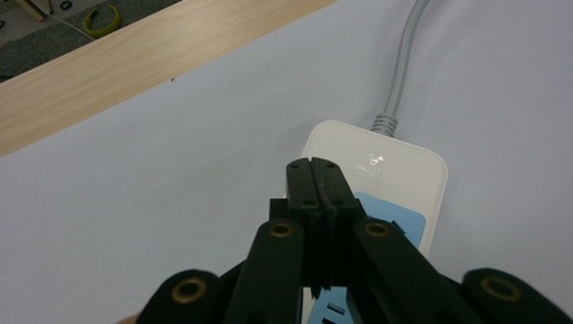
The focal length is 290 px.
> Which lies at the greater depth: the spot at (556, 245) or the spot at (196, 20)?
That's the spot at (196, 20).
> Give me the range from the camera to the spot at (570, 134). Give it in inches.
6.8 inches or so.
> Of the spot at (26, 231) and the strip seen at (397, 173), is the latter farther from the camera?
No
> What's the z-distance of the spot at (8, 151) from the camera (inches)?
Roughly 9.3 inches from the viewpoint.
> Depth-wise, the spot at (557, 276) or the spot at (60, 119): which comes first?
The spot at (557, 276) is closer to the camera.
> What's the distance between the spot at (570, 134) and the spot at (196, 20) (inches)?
roughly 11.4 inches
